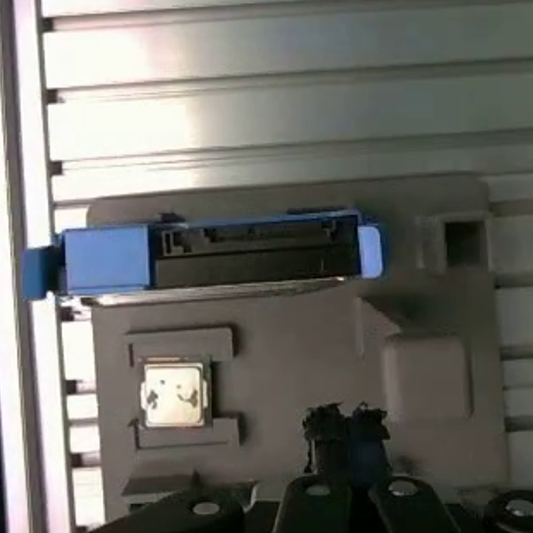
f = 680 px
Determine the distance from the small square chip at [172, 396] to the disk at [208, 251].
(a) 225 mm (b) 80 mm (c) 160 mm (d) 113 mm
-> (c)
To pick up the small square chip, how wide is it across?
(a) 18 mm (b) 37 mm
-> (b)
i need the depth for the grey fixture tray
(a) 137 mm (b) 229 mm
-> (b)
